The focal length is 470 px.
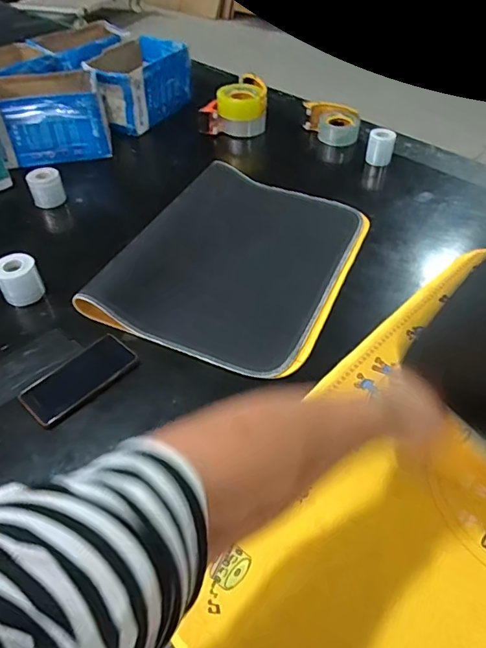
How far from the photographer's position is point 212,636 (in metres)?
0.45

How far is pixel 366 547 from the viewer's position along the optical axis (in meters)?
0.51

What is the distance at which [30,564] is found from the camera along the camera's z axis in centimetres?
20.2

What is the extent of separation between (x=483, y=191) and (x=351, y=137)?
0.36 meters

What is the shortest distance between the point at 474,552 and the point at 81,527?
446 mm

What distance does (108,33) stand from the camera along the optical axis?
4.798 feet

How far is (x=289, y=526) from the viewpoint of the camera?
525mm

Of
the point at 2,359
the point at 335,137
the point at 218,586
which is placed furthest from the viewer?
the point at 335,137

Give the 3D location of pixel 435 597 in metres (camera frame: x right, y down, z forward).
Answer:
(0.195, 0.277, 0.479)

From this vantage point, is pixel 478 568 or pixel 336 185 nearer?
pixel 478 568

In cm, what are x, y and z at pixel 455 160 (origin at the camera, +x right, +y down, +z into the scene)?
(53.5, -41.2, 119.1)

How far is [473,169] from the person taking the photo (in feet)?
3.80

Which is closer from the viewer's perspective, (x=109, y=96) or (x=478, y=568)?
(x=478, y=568)

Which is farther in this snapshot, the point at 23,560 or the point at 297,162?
the point at 297,162

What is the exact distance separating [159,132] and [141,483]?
4.007 feet

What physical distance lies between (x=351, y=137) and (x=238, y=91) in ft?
1.05

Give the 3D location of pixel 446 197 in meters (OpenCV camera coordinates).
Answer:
(0.467, -0.290, 1.084)

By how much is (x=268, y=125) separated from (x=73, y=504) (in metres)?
1.24

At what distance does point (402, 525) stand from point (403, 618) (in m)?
0.09

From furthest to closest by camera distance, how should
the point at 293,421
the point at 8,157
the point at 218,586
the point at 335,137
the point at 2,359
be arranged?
the point at 335,137 → the point at 8,157 → the point at 2,359 → the point at 218,586 → the point at 293,421

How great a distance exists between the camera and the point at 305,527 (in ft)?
1.72

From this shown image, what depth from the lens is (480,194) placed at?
1078 millimetres

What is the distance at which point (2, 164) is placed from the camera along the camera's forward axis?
3.465ft
